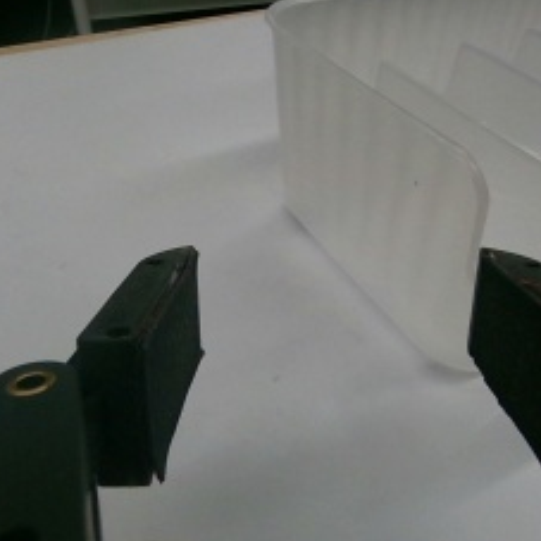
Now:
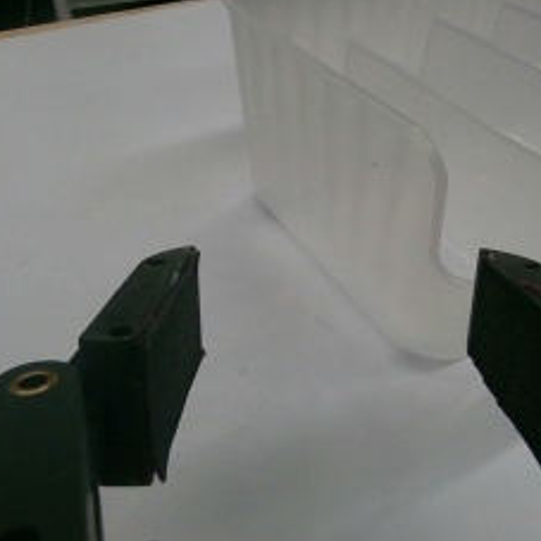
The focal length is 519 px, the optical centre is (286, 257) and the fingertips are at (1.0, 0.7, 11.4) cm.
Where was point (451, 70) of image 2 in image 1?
[477, 92]
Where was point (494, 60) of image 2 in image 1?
[521, 84]
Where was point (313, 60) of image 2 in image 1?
[353, 79]
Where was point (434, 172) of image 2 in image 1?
[476, 191]
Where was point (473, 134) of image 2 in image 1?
[501, 155]
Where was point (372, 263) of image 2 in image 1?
[405, 276]
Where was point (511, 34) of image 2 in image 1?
[534, 59]
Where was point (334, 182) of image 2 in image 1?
[371, 196]
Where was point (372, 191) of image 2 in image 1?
[409, 206]
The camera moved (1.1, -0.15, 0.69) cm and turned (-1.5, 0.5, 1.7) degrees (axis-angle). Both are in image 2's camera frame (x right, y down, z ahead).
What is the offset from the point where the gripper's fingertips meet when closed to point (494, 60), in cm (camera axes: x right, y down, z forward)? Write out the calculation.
Same point in image 1: (521, 84)
Lens distortion: small, but the parallax is too slight for a reliable depth
Estimated depth ≈ 21.3 cm
Right of the camera = (x - centre x) * depth / focal length = (494 - 286) * 21.3 / 519 = 8.5 cm
Down from the camera = (y - centre y) * depth / focal length = (60 - 257) * 21.3 / 519 = -8.1 cm
Offset = (right, down, depth) - fingertips = (8.5, -8.1, 21.3) - (1.0, 0.7, 11.4) = (7.5, -8.8, 9.9) cm
Is that point where the fingertips would close? no
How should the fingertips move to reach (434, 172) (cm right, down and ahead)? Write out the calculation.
Same point in image 1: (476, 191)
Lens distortion: small
With the camera's turn undone = (476, 191) rotated by (1.5, -0.5, -1.7) degrees = (469, 172)
Parallax in x = 469 - 434 = 35 px
Pixels from centre = 469 - 286 = 183 px
Depth = (focal length * move right - pixels from centre * move ahead) / parallax = (519 * 1.1 - 183 * 0.69) / 35 = (570.9 - 126.27) / 35 = 444.63 / 35 = 12.7 cm
Right of the camera = (x - centre x) * depth / focal length = (434 - 286) * 12.7 / 519 = 3.6 cm
Down from the camera = (y - centre y) * depth / focal length = (172 - 257) * 12.7 / 519 = -2.1 cm
Offset = (right, down, depth) - fingertips = (3.6, -2.1, 12.7) - (1.0, 0.7, 11.4) = (2.6, -2.8, 1.3) cm
Is that point where the fingertips would close? no
